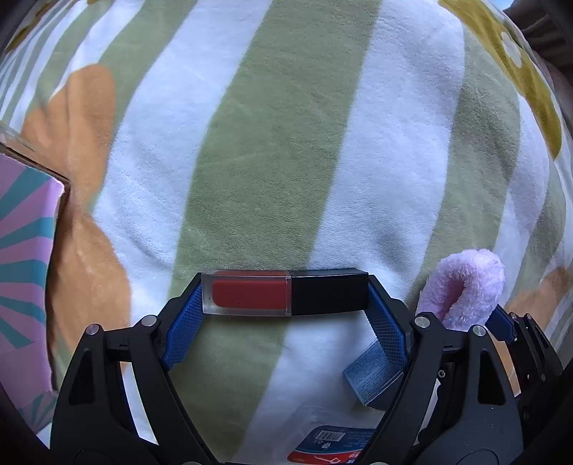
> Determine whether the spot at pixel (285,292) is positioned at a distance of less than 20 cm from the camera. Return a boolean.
true
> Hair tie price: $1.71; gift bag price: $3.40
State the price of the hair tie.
$1.71
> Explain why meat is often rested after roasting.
Resting lets the juices settle so that less is lost when the meat is cut.
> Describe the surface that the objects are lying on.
They are lying on a soft fabric with green and white stripes.
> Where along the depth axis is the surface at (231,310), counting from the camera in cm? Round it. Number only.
10
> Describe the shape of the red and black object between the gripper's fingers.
It is a straight, elongated bar with a roughly rectangular outline.
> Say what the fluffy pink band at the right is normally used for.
Tying up hair
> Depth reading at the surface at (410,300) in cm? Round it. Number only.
12
